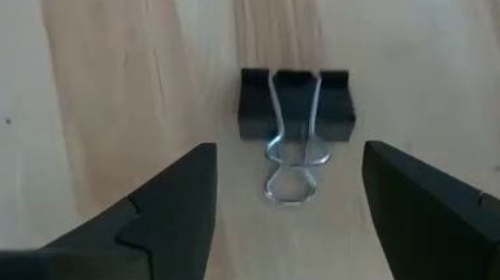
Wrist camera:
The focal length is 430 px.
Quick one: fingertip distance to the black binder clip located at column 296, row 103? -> about 22 mm
